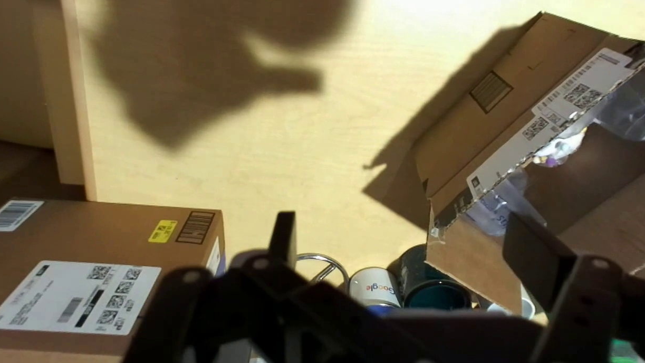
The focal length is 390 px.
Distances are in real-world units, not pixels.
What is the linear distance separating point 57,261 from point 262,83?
0.35 meters

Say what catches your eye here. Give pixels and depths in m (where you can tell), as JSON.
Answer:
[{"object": "white mug", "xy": [374, 288], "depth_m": 0.635}, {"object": "dark green mug", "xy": [436, 278]}, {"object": "small box", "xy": [505, 126], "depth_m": 0.388}]

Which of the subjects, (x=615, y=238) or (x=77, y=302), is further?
(x=77, y=302)

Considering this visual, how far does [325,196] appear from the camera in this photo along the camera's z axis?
0.61 m

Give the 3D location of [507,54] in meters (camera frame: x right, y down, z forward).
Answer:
(0.228, -0.157, 0.474)

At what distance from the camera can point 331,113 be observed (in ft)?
1.76

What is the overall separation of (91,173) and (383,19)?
0.48 meters

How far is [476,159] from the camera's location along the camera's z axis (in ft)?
1.30

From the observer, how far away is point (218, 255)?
62.3 cm

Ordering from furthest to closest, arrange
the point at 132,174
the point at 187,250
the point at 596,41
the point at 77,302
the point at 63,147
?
the point at 63,147 → the point at 132,174 → the point at 187,250 → the point at 77,302 → the point at 596,41

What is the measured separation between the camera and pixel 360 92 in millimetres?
520

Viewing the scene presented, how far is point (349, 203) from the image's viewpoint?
2.018 feet

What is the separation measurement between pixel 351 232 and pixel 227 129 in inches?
10.26

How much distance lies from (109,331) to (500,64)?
0.55 metres

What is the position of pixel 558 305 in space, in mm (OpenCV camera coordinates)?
(55, 29, 90)

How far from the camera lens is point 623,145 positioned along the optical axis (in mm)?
459

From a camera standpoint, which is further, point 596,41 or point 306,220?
point 306,220

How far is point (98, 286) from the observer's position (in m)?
0.48
